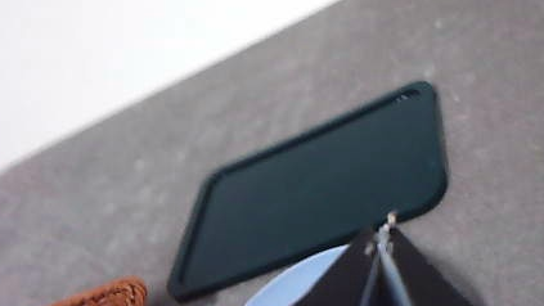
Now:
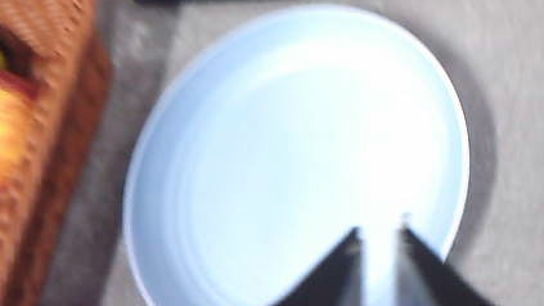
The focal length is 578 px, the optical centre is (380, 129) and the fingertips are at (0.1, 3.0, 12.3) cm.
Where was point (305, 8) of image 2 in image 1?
[313, 253]
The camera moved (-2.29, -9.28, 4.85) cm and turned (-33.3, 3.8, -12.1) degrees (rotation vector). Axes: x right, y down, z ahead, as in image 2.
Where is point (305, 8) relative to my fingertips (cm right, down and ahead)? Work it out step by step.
Same point in image 1: (313, 253)
Lens distortion: small
With the camera's turn undone = (313, 253) rotated by (33.3, -3.8, 12.1) degrees = (280, -116)
Disparity in y = -116 - 8 = -124 px
Pixels from centre = -116 - 129 = -245 px
Depth = (focal length * move down - pixels from centre * move ahead) / disparity = (578 * (-9.28) - (-245) * 4.85) / (-124) = (-5363.84 - (-1188.25)) / (-124) = -4175.59 / (-124) = 33.7 cm
Right of the camera = (x - centre x) * depth / focal length = (305 - 380) * 33.7 / 578 = -4.4 cm
Down from the camera = (y - centre y) * depth / focal length = (8 - 129) * 33.7 / 578 = -7.1 cm
Offset = (right, down, depth) - fingertips = (-4.4, -7.1, 33.7) - (0.1, 3.0, 12.3) = (-4.5, -10.1, 21.4) cm
Would the fingertips close on that exact spot? no
